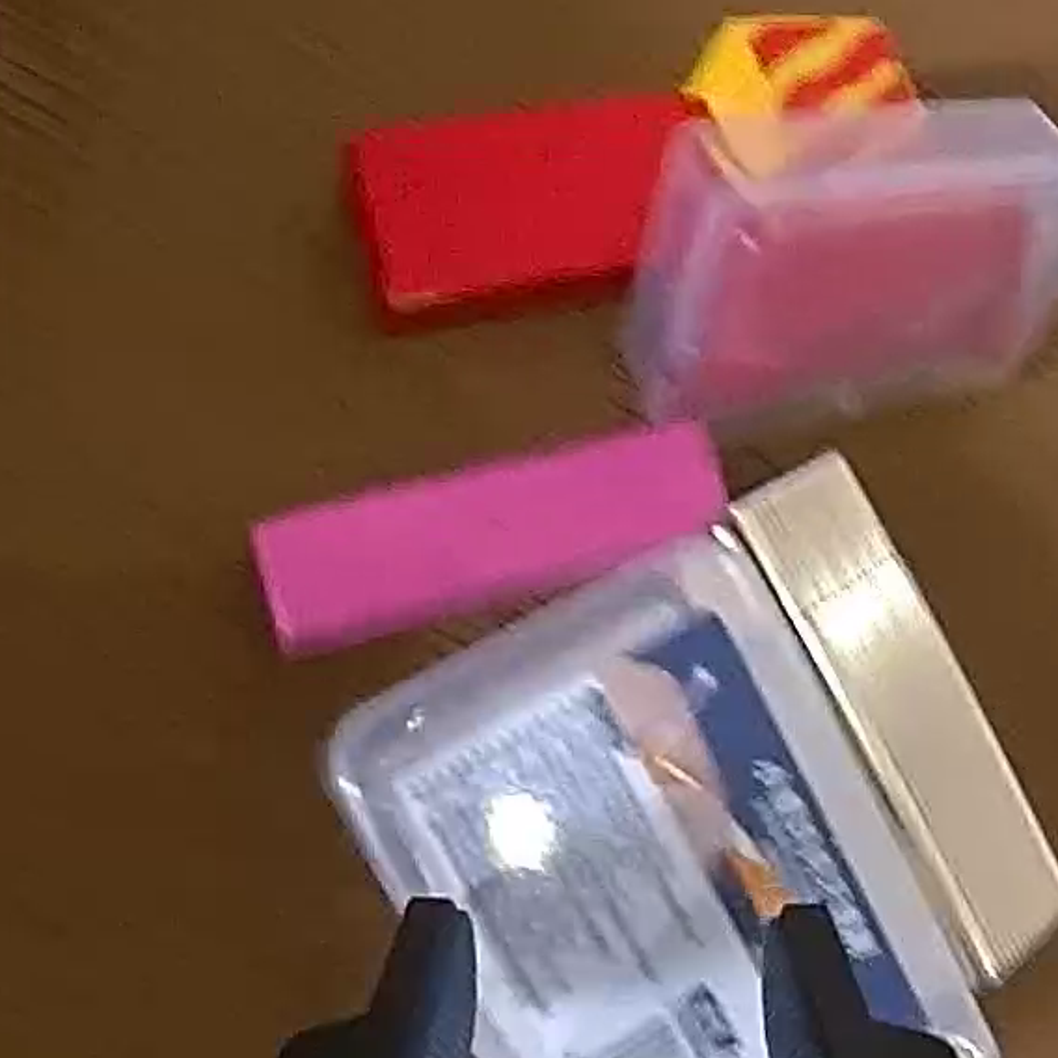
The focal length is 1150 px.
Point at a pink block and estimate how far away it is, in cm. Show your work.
Position in the image: (487, 533)
Edge pixels: (260, 592), (722, 479)
Size in pixels = sqrt((722 - 260)^2 + (592 - 479)^2) = 476 px
True size ≈ 6.2 cm
Distance = focal length * true size / size in pixels = 1150 * 6.2 / 476 = 15.0 cm
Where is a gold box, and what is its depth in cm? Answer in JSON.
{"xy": [906, 719], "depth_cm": 15.8}
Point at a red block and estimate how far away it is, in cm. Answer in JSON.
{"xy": [505, 226], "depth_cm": 16.7}
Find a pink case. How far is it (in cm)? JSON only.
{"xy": [878, 272], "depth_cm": 15.7}
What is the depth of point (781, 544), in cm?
15.5
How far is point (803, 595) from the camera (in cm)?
15.4
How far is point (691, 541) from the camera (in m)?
0.148
